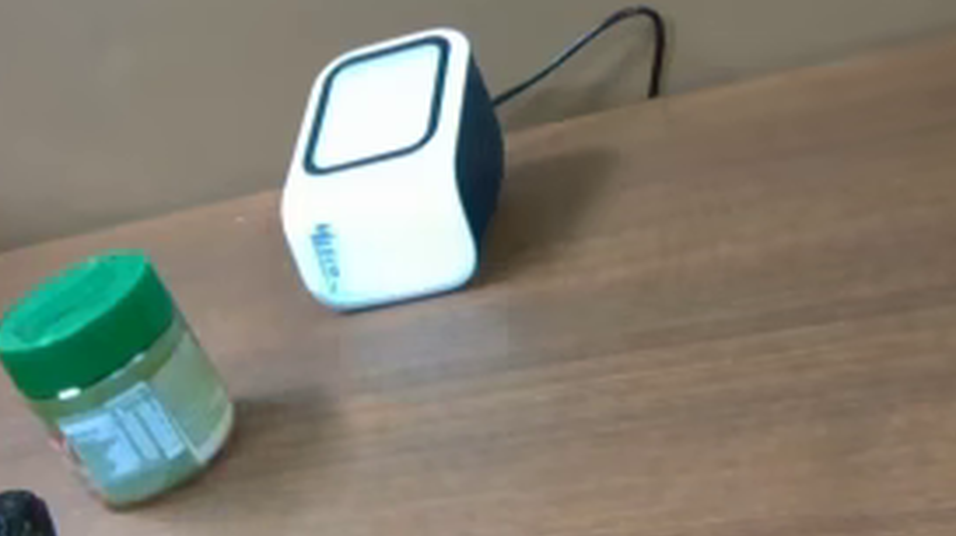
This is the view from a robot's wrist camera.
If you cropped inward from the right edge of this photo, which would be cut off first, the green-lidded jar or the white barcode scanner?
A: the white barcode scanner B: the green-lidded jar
A

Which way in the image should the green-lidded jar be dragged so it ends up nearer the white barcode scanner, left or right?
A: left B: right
B

